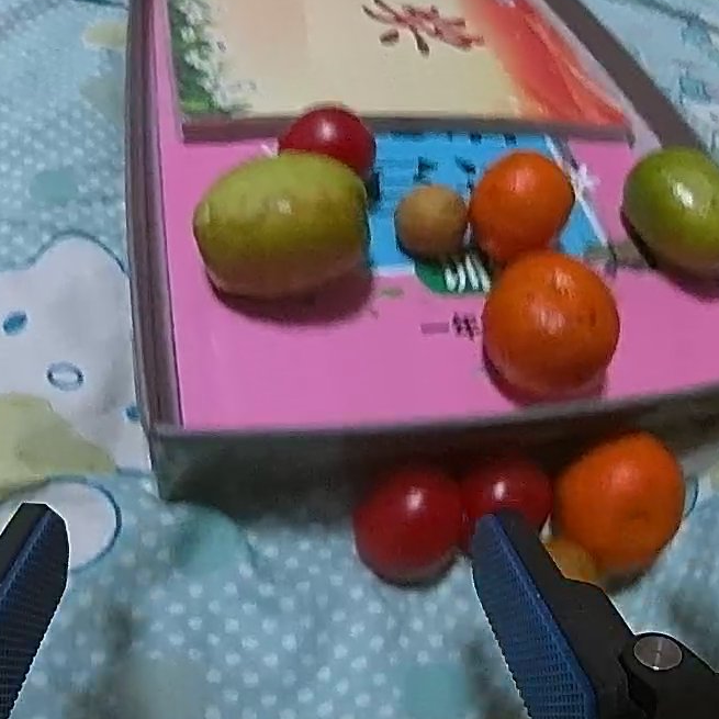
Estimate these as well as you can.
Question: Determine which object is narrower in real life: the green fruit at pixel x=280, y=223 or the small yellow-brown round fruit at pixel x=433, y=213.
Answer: the small yellow-brown round fruit

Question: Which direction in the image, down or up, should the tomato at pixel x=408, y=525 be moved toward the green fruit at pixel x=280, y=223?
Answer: up

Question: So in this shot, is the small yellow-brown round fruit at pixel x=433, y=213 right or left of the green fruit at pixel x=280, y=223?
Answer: right

